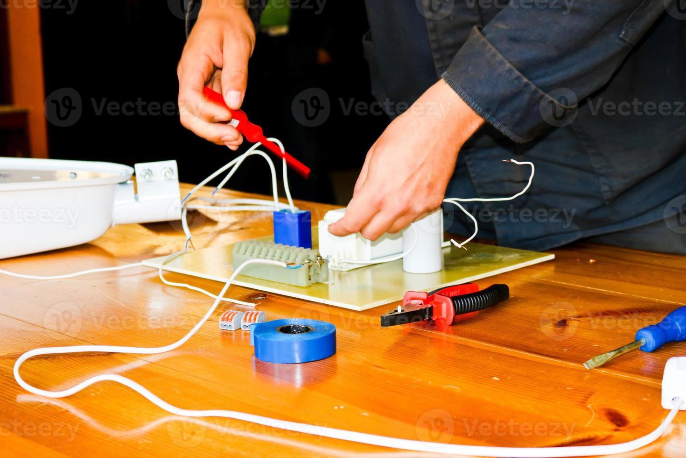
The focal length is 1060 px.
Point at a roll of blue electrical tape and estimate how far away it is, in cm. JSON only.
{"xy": [293, 340], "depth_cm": 95.9}
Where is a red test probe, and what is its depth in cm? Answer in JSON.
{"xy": [256, 132], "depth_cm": 128.0}
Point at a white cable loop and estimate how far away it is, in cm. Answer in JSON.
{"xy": [487, 200], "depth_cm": 132.7}
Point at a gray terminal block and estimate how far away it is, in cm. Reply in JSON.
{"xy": [287, 254], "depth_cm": 117.1}
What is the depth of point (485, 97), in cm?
111.1
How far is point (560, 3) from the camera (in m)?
1.09
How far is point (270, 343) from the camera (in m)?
0.96
